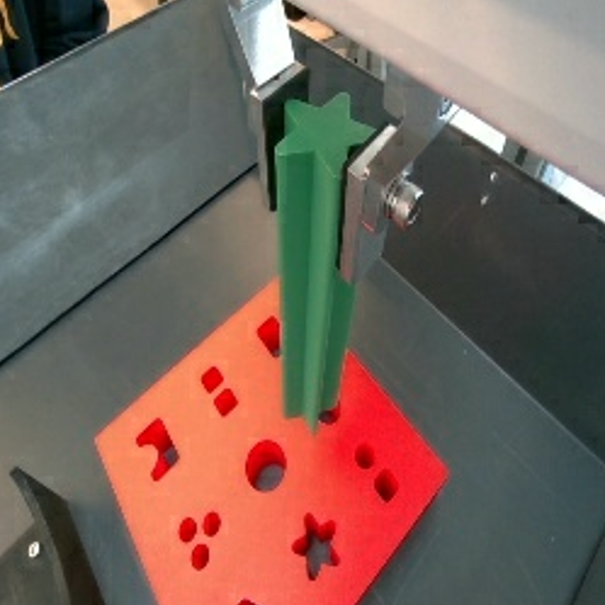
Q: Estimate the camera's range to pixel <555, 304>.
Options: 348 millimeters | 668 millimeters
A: 348 millimeters
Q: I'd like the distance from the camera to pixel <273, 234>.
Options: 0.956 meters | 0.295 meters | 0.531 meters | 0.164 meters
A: 0.531 meters
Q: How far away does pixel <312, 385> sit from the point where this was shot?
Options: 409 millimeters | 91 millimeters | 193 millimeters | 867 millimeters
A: 193 millimeters
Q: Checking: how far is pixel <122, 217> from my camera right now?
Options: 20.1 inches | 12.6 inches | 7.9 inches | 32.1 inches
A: 20.1 inches
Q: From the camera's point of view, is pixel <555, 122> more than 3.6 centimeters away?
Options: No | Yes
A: Yes
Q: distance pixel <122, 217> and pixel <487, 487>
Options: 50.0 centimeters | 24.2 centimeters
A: 50.0 centimeters
